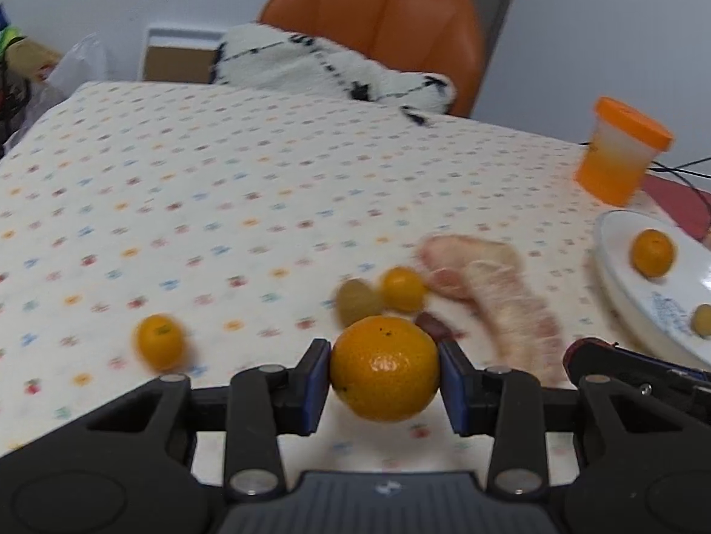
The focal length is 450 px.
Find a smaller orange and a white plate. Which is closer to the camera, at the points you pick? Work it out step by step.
Smaller orange: at (403, 290), depth ≈ 24.3 cm
White plate: at (679, 293), depth ≈ 34.7 cm
Comparison: 24.3 < 34.7
Answer: smaller orange
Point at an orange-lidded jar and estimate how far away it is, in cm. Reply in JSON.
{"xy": [628, 139], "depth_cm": 43.4}
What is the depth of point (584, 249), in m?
0.37
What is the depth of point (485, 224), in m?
0.36
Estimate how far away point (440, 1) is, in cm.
85.4
